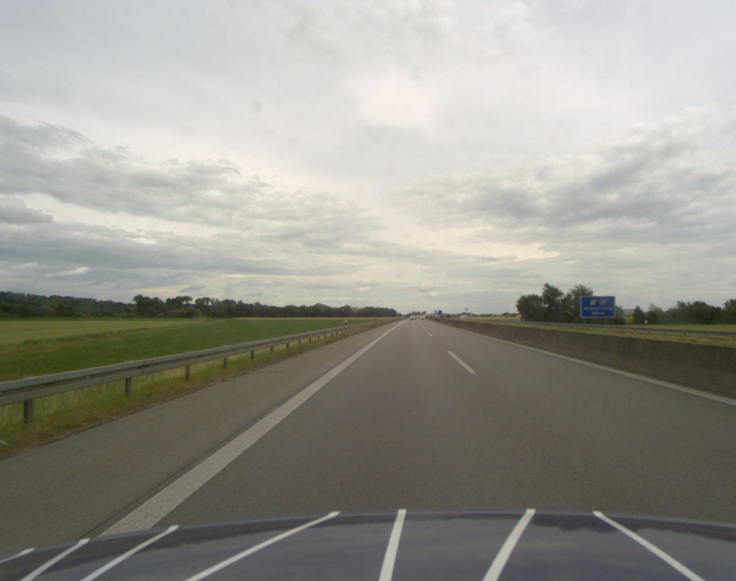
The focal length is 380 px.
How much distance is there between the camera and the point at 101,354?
115 feet

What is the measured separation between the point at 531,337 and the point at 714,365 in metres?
10.9

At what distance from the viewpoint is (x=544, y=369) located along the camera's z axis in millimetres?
10290

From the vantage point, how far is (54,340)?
1728 inches

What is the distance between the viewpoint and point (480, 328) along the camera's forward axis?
98.6ft

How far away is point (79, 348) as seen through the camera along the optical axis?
39.4 m

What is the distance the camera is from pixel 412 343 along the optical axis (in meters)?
21.4

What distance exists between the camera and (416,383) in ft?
29.2

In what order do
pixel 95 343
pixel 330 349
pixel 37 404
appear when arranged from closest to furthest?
pixel 37 404
pixel 330 349
pixel 95 343

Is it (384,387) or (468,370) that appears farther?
(468,370)

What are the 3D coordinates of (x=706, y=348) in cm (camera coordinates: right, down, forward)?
(739, 125, 755)

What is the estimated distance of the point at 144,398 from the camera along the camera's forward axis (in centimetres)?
786

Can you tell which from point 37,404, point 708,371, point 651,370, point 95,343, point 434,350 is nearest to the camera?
point 37,404

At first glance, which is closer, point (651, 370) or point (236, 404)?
point (236, 404)

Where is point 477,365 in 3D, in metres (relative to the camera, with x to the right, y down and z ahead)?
(3.53, 2.37, 11.66)

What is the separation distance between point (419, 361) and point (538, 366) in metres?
3.92

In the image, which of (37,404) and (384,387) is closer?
(37,404)

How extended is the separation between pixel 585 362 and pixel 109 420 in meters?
12.0

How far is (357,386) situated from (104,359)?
98.7ft

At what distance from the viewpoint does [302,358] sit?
1522 centimetres

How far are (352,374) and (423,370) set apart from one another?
202 centimetres

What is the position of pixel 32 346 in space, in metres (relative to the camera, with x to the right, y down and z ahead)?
(-30.10, 5.21, 37.22)

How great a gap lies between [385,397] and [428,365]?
4.67 m
